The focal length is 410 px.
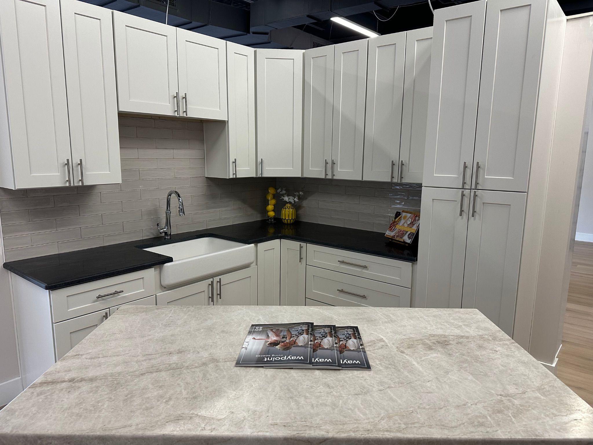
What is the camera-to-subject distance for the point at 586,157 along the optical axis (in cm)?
730

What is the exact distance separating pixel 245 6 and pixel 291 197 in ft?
7.62

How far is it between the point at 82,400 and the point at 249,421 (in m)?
0.47

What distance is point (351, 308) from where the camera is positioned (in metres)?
1.81

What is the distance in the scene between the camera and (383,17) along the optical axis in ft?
16.4

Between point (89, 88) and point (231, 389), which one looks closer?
point (231, 389)

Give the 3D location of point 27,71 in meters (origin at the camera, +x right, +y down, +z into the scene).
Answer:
(-1.48, -0.83, 2.22)

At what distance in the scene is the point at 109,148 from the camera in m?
2.62

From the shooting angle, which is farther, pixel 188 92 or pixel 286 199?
pixel 286 199

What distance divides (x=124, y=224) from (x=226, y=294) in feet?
3.11

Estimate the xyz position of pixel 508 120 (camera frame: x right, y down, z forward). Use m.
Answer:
(1.28, -0.61, 2.45)

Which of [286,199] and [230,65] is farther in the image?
[286,199]

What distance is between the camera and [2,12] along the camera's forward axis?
2.10m

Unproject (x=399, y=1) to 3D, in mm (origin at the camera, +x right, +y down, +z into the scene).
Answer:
(915, -1965, 3600)

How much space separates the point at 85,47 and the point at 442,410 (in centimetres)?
264

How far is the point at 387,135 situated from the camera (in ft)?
10.4

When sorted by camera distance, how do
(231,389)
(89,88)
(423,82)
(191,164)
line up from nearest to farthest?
(231,389), (89,88), (423,82), (191,164)

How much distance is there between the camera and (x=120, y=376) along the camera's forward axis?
1217 millimetres

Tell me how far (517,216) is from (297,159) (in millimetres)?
1882

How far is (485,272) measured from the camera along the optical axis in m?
2.62

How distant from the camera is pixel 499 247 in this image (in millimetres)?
2551

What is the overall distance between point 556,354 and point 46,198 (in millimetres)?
3726

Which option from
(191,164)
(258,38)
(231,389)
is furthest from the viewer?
(258,38)
